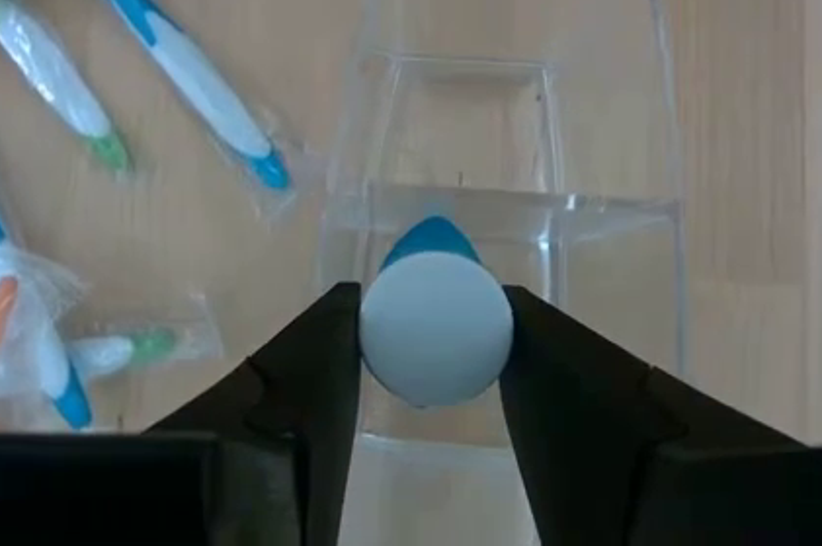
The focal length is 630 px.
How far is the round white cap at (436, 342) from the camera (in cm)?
9.1
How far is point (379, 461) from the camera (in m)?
0.191
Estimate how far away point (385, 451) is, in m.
0.191
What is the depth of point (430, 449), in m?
0.191
